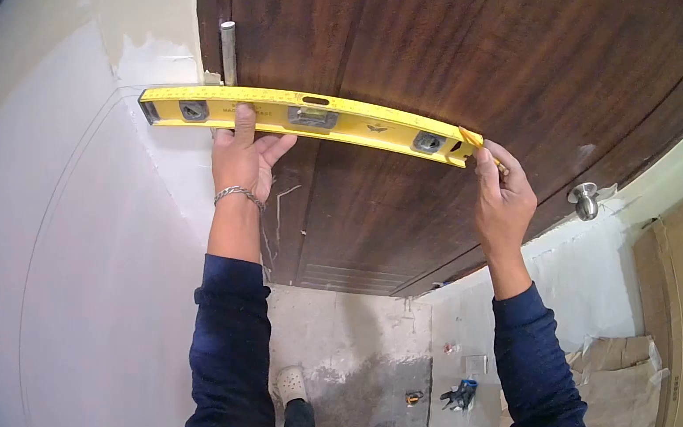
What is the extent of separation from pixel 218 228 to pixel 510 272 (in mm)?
326

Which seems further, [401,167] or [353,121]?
[401,167]

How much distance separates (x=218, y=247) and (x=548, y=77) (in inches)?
16.80

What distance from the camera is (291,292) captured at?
1.189 metres

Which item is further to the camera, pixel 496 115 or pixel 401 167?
pixel 401 167

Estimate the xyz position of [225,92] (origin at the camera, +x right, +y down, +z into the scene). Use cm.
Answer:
(-13.1, -13.7, 26.6)

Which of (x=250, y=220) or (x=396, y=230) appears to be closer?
(x=250, y=220)

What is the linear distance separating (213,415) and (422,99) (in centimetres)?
42.9

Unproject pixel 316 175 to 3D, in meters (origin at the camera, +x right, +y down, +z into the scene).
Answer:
(-0.041, -0.063, 0.448)

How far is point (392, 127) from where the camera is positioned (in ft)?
1.043

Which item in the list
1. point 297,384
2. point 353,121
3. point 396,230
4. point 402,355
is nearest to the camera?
point 353,121

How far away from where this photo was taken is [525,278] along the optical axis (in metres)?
0.259

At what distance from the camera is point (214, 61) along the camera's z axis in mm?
245

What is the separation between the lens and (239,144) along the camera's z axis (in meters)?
0.284

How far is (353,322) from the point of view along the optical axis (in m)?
1.225

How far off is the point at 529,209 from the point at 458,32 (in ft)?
0.650

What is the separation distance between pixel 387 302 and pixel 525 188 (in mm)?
1139

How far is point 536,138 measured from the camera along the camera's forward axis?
0.314 m

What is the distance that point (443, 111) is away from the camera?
12.03 inches

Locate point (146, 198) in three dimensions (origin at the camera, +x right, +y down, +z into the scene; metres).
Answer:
(-0.364, -0.035, 0.416)

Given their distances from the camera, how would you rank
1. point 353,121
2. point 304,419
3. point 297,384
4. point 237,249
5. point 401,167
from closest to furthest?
point 237,249 < point 353,121 < point 401,167 < point 304,419 < point 297,384

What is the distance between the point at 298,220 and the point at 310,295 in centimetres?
72.9

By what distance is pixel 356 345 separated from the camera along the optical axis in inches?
45.86
